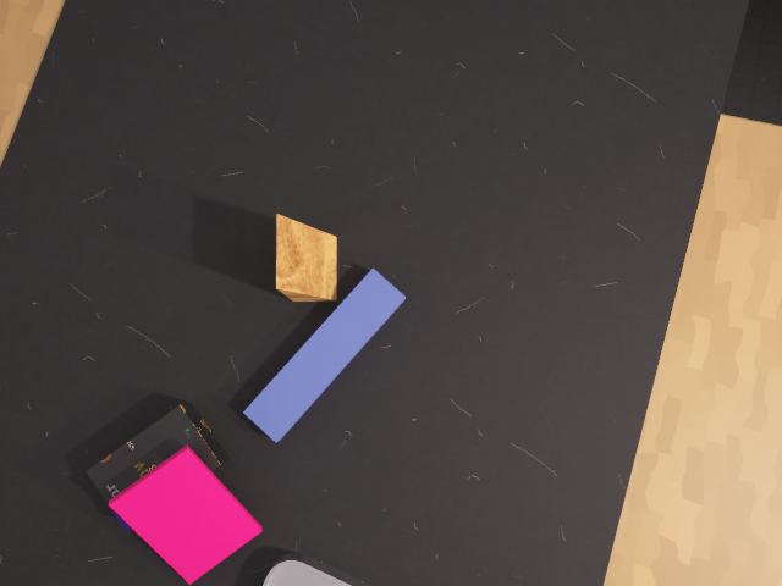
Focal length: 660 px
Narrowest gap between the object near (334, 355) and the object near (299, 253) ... 0.2 inches
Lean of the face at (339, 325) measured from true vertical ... 90°
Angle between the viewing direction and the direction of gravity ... 7°
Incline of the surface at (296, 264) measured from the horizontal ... 66°
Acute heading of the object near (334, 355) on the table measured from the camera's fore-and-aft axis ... 42°
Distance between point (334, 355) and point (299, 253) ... 2.6 inches
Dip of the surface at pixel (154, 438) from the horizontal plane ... 0°
